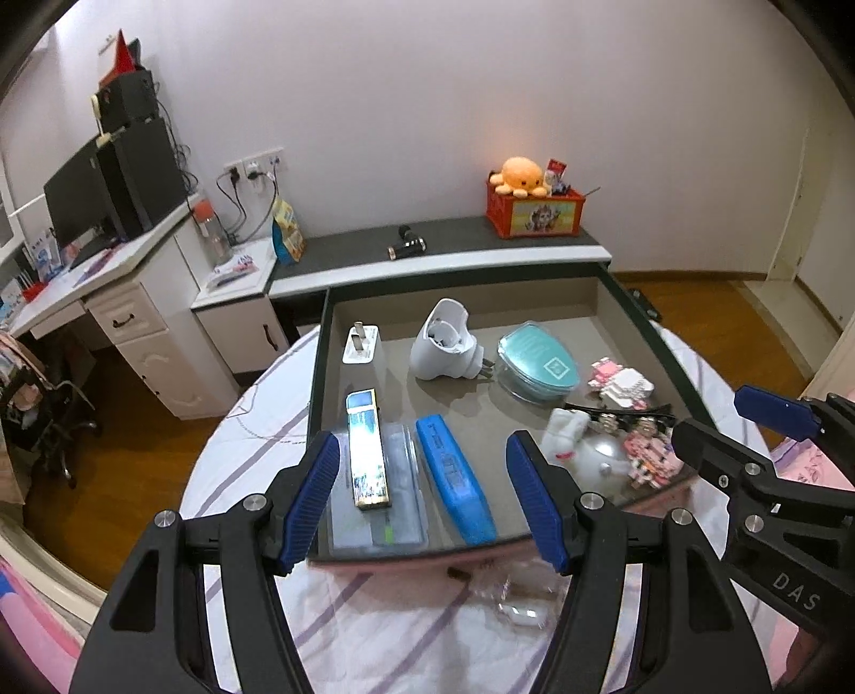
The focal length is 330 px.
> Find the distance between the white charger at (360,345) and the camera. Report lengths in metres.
about 0.243 metres
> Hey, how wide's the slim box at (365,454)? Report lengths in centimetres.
about 2.1 centimetres
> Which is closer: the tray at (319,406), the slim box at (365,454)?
the slim box
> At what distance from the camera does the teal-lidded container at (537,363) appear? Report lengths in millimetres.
about 242 millimetres
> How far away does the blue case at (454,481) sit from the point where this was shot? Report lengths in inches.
about 8.0 inches
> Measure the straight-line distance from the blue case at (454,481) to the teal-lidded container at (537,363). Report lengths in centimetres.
about 10.9 centimetres
